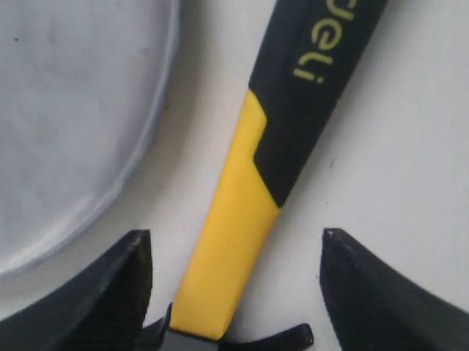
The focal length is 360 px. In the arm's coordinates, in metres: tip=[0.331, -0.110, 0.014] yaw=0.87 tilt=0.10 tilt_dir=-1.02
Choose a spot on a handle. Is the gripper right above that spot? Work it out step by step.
Handle: at (235, 212)
Going straight down, the gripper lands at: (239, 221)
Error right in the picture ≈ -0.001 m
Error up in the picture ≈ 0.004 m
Picture right, in the arm's axes = (cos(yaw), sin(yaw)) = (cos(0.87), sin(0.87)) = (0.645, 0.764)
Picture up, in the arm's axes = (-sin(yaw), cos(yaw)) = (-0.764, 0.645)
Move = error right * picture right + error up * picture up = -0.001 * (0.645, 0.764) + 0.004 * (-0.764, 0.645) = (-0.004, 0.002) m
Target = tip + move = (0.331, -0.110) + (-0.004, 0.002) = (0.327, -0.108) m
Distance to move = sqrt((-0.004)^2 + 0.002^2) = 0.004 m
Lined up (within 0.02 m)? 0.004 < 0.02, so yes
